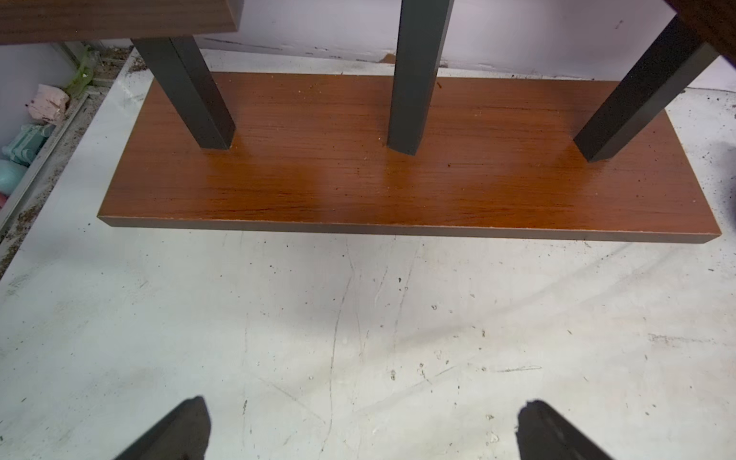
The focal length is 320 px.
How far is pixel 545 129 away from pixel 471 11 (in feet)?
0.391

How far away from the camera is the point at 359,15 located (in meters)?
0.311

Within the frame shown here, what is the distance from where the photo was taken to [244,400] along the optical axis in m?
0.205

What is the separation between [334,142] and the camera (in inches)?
10.86

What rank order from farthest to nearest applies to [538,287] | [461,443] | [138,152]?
[138,152] > [538,287] > [461,443]

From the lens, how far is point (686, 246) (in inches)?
10.00

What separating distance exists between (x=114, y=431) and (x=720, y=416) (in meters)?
0.382

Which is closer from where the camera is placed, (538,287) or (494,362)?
(494,362)

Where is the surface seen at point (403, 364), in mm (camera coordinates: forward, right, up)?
(215, 24, -85)

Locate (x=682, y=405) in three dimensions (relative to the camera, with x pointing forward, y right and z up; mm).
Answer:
(206, 202, -106)

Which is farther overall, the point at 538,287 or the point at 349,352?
the point at 538,287

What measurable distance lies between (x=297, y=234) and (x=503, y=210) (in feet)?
0.532

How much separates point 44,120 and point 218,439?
0.347 meters

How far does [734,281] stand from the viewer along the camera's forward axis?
0.242 metres

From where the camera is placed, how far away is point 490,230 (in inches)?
9.70

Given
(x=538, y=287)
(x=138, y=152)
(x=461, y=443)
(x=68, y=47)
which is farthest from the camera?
(x=68, y=47)

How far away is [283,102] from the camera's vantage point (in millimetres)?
295

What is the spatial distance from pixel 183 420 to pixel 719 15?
0.223 metres

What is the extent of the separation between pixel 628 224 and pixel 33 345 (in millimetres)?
436

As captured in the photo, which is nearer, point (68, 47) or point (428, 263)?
point (428, 263)

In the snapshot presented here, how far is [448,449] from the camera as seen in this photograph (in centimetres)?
19.5

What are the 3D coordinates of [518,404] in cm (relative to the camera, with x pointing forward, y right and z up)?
(20.5, 9.7, -10.5)

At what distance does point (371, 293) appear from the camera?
0.236m
